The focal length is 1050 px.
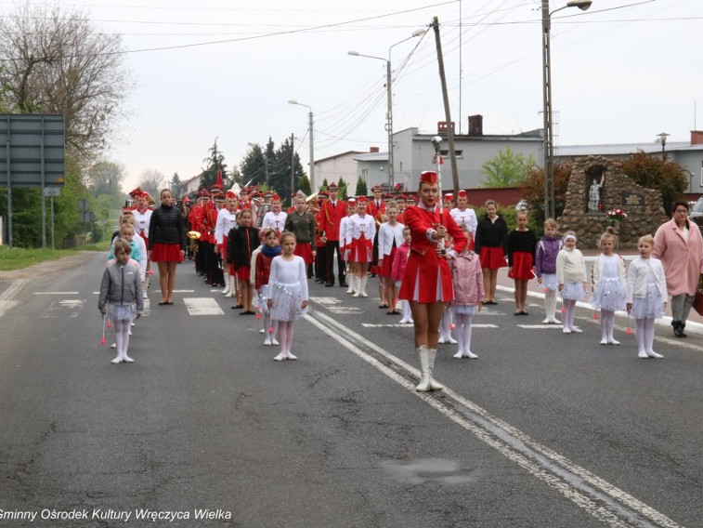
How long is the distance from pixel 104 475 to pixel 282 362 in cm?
515

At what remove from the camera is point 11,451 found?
7.20 metres

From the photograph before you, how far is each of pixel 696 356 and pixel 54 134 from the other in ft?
104

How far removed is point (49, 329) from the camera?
14744 millimetres

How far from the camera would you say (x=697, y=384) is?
1016 centimetres

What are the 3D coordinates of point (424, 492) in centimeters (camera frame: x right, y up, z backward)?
(43, -133, -612)

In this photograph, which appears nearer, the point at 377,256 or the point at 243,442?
the point at 243,442

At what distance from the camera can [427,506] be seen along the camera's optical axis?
584cm

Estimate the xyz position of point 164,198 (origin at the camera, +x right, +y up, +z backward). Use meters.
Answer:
(-3.23, 1.13, -18.20)

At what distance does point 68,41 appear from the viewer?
190 ft

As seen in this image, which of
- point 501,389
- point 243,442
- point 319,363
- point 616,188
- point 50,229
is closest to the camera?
point 243,442

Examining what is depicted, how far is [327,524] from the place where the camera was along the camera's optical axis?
5500 mm

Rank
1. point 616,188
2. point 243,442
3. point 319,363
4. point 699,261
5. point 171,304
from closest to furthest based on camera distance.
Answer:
point 243,442, point 319,363, point 699,261, point 171,304, point 616,188

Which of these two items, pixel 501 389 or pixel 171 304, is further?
pixel 171 304

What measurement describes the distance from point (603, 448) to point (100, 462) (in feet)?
11.1

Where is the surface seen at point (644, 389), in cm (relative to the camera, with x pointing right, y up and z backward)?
(273, -116, -980)

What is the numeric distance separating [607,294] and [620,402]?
4.32 m

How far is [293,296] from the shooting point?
38.8 feet

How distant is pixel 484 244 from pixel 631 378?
8.43 meters

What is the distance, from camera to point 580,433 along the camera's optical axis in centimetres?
776

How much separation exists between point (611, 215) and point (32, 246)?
25.7 m

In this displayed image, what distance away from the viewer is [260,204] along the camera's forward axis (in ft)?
80.9

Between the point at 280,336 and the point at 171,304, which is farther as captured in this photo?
the point at 171,304
